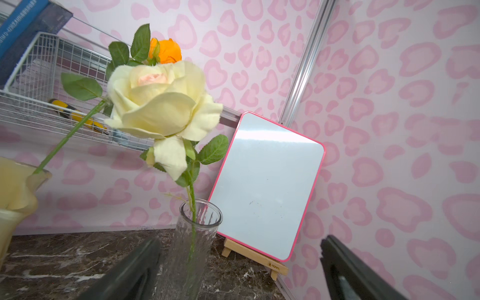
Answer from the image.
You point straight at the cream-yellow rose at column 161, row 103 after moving 6.8 centimetres left and 5.7 centimetres up.
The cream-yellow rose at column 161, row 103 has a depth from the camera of 14.5 centimetres.
